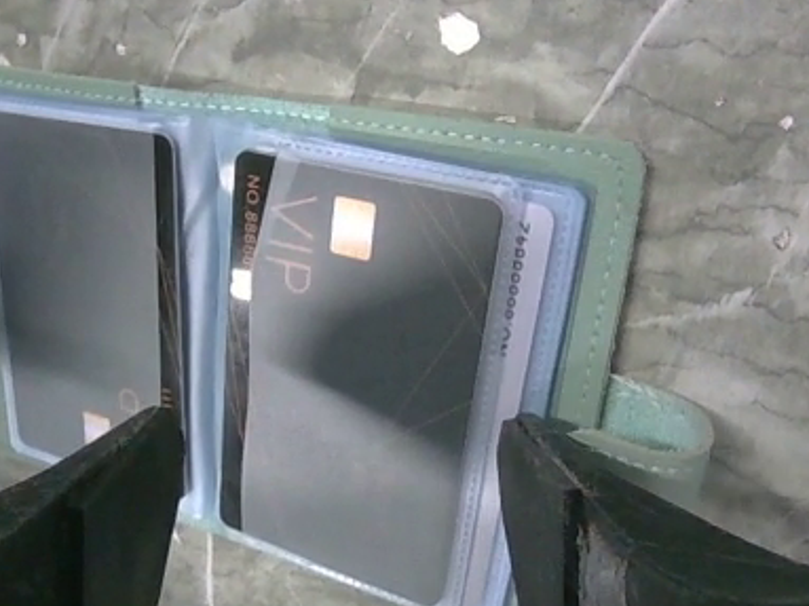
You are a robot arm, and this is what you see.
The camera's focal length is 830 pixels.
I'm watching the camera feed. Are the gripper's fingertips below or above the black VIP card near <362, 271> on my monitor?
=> Below.
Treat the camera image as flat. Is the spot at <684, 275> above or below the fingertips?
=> Above.
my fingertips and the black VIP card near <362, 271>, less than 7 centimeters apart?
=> Yes.
